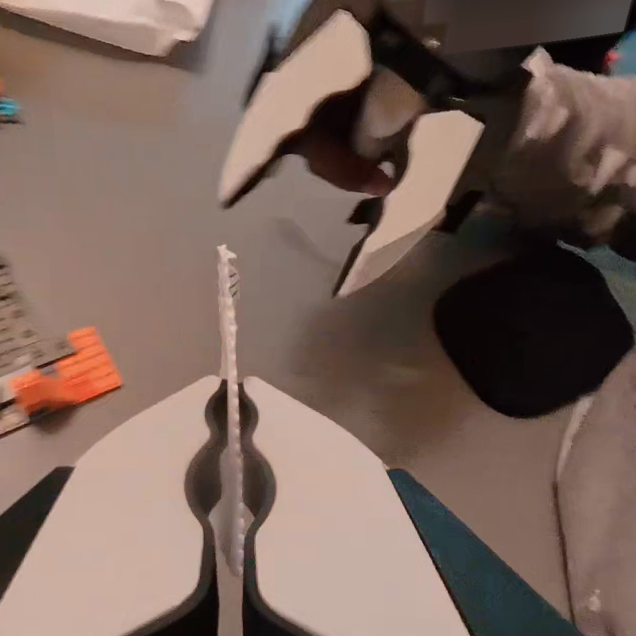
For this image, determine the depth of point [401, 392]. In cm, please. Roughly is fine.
about 41 cm
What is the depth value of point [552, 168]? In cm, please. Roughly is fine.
about 45 cm
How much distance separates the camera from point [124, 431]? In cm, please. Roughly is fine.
about 10 cm
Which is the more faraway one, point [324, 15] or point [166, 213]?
point [166, 213]
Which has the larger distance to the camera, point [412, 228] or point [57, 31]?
point [57, 31]
